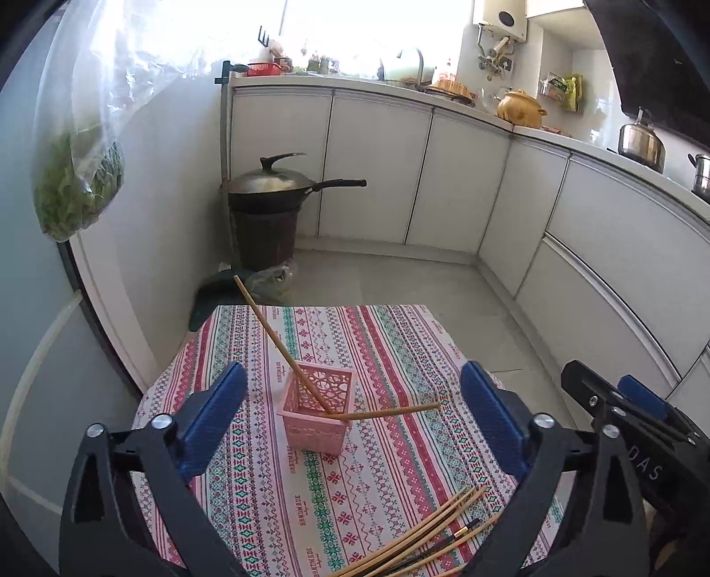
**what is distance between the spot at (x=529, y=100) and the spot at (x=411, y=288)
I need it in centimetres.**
approx. 104.8 cm

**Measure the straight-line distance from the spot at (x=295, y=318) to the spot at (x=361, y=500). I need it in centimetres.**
approx. 34.3 cm

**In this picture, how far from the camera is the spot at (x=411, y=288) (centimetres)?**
approx. 114.8 cm

